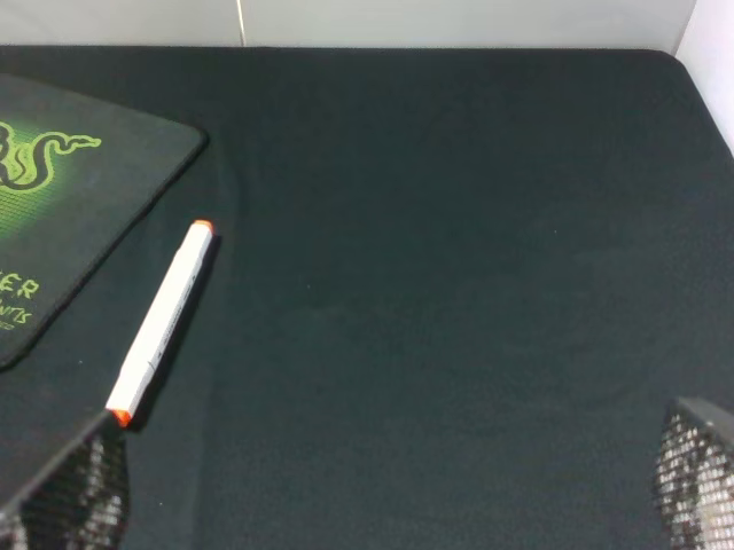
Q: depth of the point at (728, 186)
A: Around 51.0 cm.
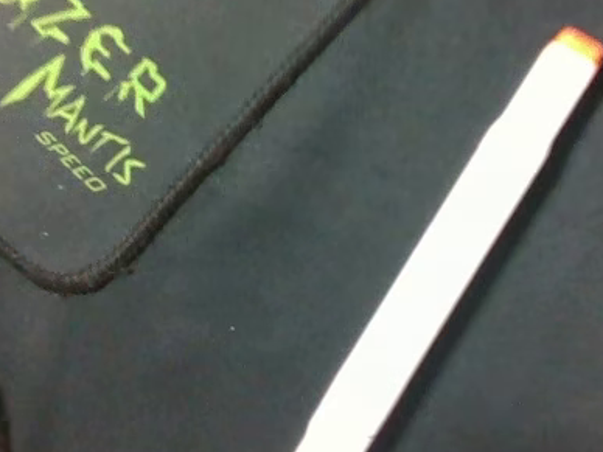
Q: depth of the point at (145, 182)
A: Around 26.3 cm.
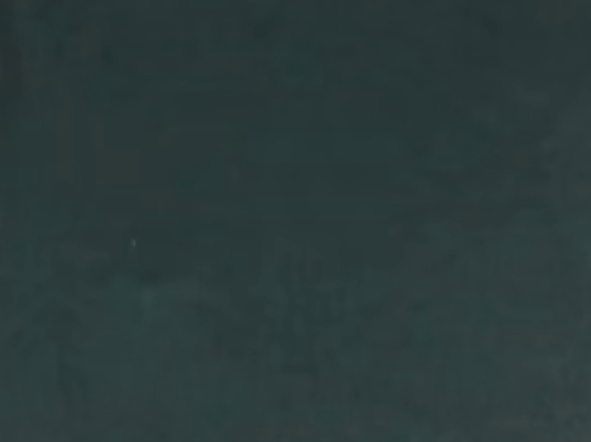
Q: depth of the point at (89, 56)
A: Around 50.5 cm.
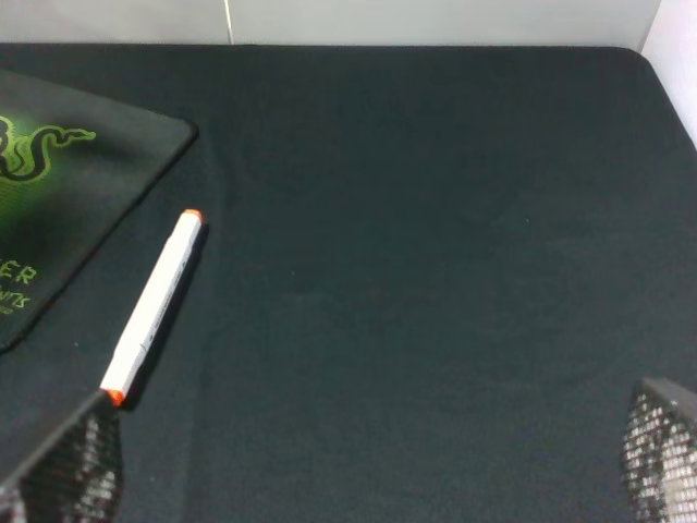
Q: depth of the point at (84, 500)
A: Around 11.0 cm.
